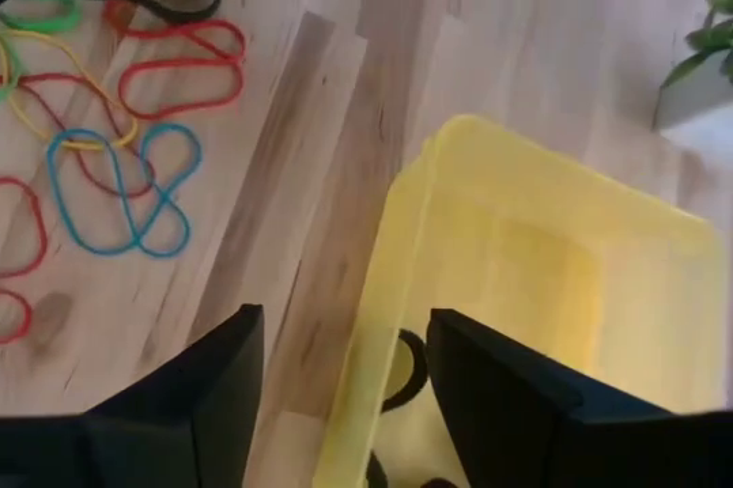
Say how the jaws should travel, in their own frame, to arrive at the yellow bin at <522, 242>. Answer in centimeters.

12.9cm right, 4.4cm down, 17.3cm forward

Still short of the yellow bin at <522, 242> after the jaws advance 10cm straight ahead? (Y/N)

Y

